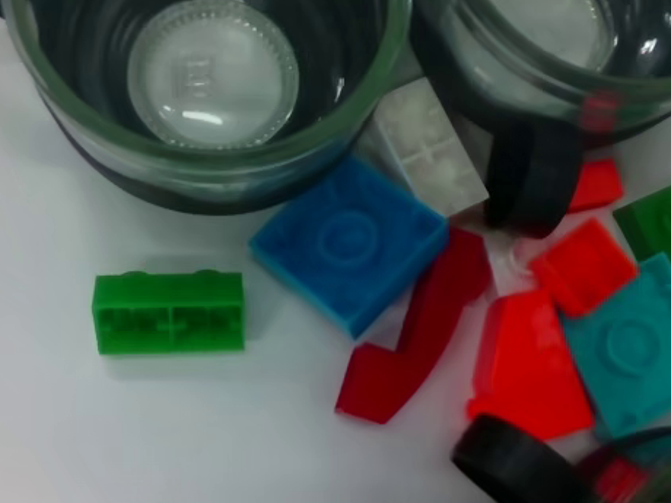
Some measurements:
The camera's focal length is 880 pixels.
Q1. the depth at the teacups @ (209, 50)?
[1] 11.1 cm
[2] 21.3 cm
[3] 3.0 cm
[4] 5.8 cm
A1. 2

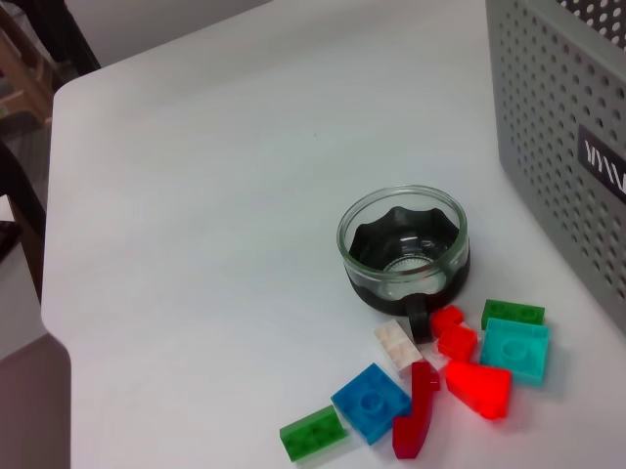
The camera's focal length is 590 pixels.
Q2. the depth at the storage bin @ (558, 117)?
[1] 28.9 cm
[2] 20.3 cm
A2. 1

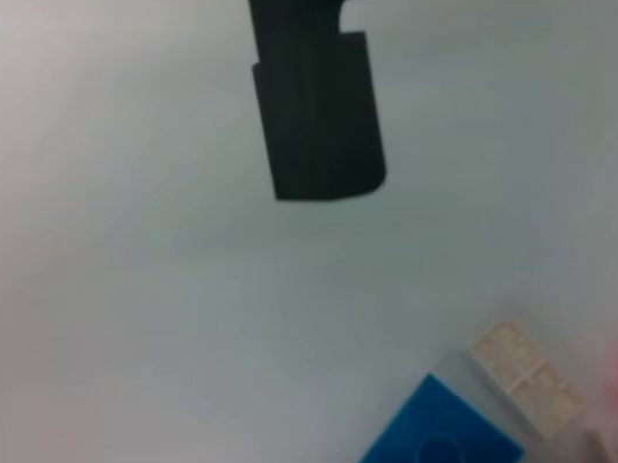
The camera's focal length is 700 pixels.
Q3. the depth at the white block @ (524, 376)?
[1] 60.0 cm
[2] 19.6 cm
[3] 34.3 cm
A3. 2

